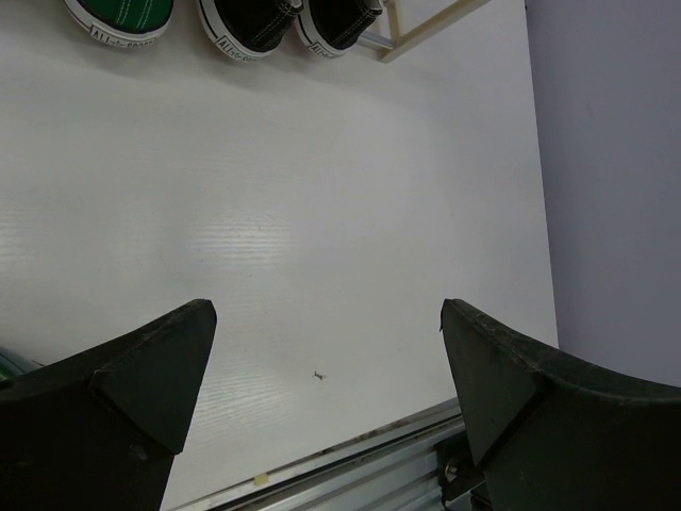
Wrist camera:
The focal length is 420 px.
By what amount is the spot at pixel (28, 31) deeper than the spot at pixel (67, 443)?
~20.4 cm

How far from the camera would you say the spot at pixel (356, 335) is?
~43.8 cm

What distance separates the spot at pixel (643, 125) from the camera?
~67.8 cm

Which sits in front relative to the camera, the spot at pixel (547, 473) or the spot at pixel (385, 367)?
the spot at pixel (547, 473)

